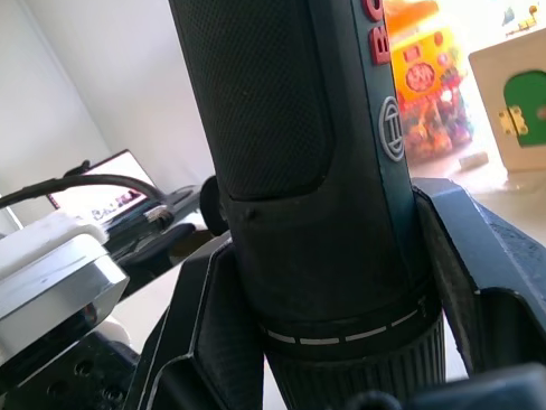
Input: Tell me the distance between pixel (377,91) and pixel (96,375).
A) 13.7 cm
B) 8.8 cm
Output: A) 13.7 cm
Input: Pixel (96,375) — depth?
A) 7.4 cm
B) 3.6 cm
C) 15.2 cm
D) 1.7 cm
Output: C) 15.2 cm
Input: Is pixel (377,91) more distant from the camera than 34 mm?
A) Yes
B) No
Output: A) Yes
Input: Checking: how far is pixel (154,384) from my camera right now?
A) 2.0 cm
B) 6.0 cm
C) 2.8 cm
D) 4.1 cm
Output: B) 6.0 cm
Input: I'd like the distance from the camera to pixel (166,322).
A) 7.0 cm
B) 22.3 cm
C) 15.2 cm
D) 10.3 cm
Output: A) 7.0 cm
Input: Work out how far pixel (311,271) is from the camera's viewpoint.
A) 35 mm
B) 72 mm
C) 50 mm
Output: B) 72 mm
